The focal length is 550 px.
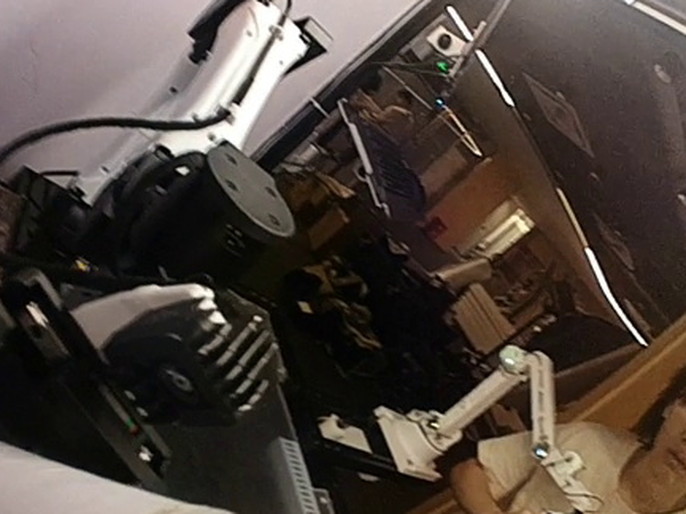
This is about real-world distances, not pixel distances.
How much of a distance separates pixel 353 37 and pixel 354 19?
0.028 metres

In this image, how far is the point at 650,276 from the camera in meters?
3.902

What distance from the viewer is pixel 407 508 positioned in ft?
3.211

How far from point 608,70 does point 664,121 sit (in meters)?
0.539

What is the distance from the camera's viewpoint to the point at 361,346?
10.755 ft

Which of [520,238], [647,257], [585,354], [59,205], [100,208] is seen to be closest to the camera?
[100,208]

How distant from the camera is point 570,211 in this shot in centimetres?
427.9

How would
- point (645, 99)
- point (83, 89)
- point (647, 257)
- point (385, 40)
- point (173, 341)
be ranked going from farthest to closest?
point (647, 257)
point (645, 99)
point (385, 40)
point (83, 89)
point (173, 341)

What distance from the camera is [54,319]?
0.185 metres

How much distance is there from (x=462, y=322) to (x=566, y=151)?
1616mm

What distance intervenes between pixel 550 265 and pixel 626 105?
1412 mm

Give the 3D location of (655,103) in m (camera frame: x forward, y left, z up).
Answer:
(3.321, -2.208, 1.068)

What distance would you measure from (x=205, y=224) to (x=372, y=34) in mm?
645

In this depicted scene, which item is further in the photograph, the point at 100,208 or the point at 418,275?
the point at 418,275

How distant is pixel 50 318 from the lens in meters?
0.185

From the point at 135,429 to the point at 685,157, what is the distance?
13.473ft

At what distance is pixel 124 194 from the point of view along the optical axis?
298mm

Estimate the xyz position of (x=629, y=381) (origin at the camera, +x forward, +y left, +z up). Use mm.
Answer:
(2148, -1276, -526)

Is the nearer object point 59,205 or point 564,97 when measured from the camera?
point 59,205

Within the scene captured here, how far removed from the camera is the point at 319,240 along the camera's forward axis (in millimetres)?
4219

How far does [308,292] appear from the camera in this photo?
11.193ft

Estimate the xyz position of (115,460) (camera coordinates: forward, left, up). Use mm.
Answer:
(184, 85, -78)

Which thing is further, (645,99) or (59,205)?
(645,99)
